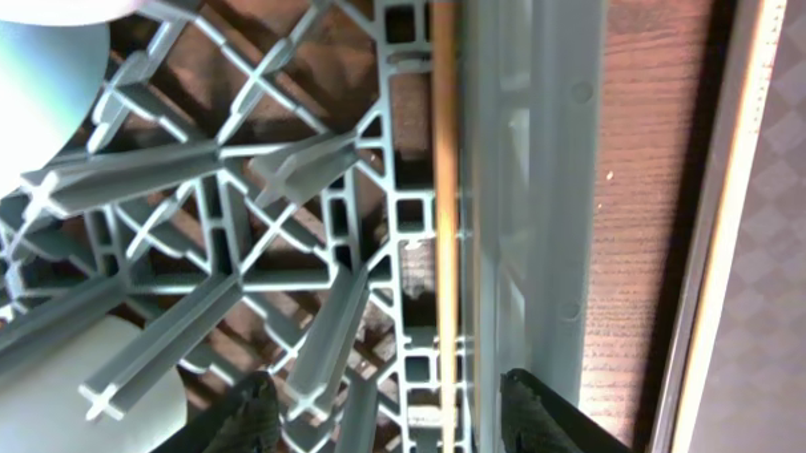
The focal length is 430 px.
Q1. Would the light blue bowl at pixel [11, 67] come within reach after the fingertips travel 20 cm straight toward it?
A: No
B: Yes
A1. B

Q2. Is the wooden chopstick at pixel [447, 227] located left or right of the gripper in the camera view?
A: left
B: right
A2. B

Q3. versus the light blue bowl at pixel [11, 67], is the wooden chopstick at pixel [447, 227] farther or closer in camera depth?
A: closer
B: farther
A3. B

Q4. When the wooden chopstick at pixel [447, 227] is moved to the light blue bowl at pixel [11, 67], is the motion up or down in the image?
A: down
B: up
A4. B

